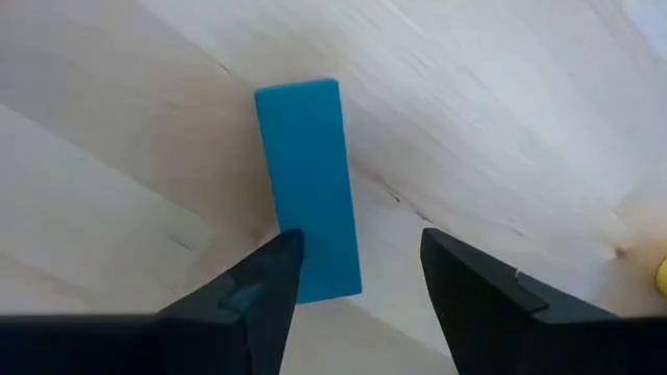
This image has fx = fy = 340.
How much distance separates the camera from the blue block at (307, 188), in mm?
98 millimeters, roughly.
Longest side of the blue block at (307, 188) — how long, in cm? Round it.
I'd say 7 centimeters.
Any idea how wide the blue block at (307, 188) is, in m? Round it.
0.02 meters wide.
